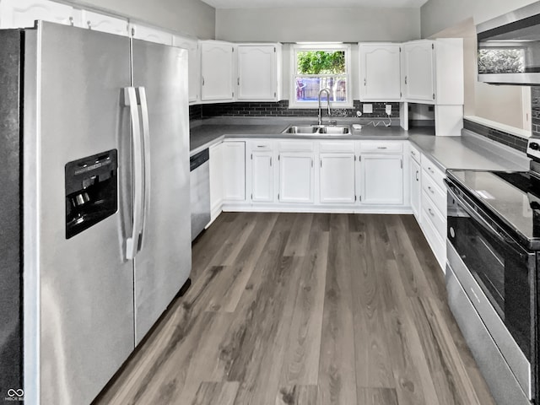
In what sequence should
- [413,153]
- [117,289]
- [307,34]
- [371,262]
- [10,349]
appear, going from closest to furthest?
[10,349], [117,289], [371,262], [413,153], [307,34]

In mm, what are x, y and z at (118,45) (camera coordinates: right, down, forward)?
(-658, -680, 2096)

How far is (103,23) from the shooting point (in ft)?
9.99

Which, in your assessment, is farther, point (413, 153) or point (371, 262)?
point (413, 153)

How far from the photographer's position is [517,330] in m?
1.70

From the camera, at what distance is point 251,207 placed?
5.48 metres

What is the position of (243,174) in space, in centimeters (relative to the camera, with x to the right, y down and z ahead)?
(-30, -32, 541)

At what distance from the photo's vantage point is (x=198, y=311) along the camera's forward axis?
296cm

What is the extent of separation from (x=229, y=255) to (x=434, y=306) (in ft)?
5.67

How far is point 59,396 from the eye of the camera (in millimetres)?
1723

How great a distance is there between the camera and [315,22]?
5898mm

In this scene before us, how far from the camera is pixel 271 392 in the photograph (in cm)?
213

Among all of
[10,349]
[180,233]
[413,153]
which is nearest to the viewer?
[10,349]

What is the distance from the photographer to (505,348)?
183cm

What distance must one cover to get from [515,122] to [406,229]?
163 centimetres

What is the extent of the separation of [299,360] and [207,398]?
1.70ft

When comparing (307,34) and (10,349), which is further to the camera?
(307,34)

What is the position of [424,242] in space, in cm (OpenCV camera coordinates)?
(138, 36, 429)

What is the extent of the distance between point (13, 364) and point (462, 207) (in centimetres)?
209

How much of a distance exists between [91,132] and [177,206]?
108 centimetres

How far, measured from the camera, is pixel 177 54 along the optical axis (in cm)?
286

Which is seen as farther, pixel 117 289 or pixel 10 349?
pixel 117 289

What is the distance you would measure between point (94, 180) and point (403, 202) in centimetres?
392
